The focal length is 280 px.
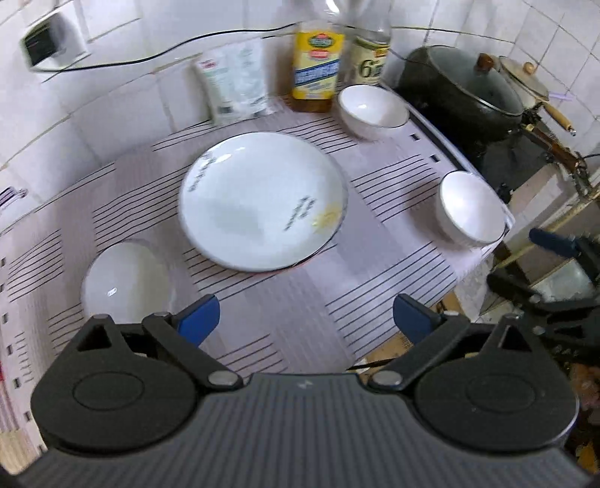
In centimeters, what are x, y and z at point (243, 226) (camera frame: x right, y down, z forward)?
(-7.9, -1.0, 35.6)

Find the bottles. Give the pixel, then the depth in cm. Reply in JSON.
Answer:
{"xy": [319, 63], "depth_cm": 38.7}

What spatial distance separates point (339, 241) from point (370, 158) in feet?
0.535

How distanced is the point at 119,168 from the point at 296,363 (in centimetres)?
40.7

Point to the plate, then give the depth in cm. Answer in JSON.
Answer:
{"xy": [262, 198], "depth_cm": 37.3}

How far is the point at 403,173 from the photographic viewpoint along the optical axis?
0.436 m

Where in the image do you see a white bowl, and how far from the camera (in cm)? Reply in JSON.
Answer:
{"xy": [127, 282], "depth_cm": 29.4}

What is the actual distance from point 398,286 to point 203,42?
449mm

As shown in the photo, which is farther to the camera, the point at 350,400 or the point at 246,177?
the point at 246,177

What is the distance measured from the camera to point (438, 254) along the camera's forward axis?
37.5 centimetres

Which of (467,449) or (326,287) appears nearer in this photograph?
(467,449)

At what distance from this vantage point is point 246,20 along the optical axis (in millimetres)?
333

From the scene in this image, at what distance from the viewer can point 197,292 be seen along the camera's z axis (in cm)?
32.3

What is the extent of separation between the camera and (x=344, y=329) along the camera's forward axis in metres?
0.318

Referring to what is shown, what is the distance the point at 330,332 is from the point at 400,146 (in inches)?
13.31

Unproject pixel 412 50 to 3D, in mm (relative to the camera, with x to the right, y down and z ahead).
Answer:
(266, -456, 553)

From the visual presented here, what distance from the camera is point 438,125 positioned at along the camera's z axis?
21.06 inches

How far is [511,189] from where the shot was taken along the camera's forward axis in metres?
0.561

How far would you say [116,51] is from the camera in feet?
0.850

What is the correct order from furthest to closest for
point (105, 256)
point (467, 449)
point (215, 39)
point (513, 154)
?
point (513, 154) → point (215, 39) → point (105, 256) → point (467, 449)
